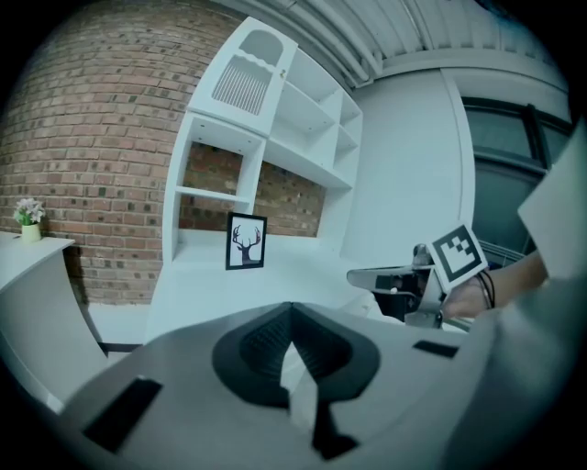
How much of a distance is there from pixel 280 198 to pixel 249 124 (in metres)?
0.560

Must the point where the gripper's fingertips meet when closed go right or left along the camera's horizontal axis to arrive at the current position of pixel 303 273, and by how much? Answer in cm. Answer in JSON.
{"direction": "right", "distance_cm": 3.7}

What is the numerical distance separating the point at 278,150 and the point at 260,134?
129 mm

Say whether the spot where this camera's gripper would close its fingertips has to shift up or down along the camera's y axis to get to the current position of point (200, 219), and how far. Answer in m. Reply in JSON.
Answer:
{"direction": "up", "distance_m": 0.136}

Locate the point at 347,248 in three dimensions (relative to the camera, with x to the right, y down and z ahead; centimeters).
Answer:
(43.1, 10.1, 104.2)

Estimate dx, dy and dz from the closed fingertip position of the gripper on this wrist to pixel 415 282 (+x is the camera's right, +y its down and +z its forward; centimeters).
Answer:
(14.7, 0.6, 2.6)

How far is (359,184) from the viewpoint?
38.45 inches

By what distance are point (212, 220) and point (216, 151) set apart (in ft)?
1.230

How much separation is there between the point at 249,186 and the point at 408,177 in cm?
112.1

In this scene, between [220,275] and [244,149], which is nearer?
[220,275]

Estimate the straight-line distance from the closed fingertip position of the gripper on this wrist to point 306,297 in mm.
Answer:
307

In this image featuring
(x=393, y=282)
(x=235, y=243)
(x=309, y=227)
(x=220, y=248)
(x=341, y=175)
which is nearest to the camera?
(x=393, y=282)

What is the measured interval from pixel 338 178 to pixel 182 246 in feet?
2.964

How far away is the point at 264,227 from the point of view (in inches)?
21.07

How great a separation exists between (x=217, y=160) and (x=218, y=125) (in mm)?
306

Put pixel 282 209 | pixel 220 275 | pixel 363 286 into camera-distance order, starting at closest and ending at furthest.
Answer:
pixel 363 286 < pixel 220 275 < pixel 282 209

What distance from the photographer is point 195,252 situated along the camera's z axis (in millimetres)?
495

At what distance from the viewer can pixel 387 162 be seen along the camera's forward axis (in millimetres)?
930

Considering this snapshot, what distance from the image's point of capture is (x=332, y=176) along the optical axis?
2.576 ft

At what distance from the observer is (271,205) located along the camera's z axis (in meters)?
0.903

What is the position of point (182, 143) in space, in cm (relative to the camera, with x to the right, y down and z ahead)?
(-32.7, -27.6, 30.5)

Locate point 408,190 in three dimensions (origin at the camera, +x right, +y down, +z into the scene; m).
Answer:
(0.868, -0.337, 0.829)

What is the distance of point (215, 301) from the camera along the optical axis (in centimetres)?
28.3

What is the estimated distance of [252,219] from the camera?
0.502 meters

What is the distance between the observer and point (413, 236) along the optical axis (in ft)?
2.673

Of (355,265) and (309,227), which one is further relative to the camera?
(309,227)

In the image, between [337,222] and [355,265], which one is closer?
[355,265]
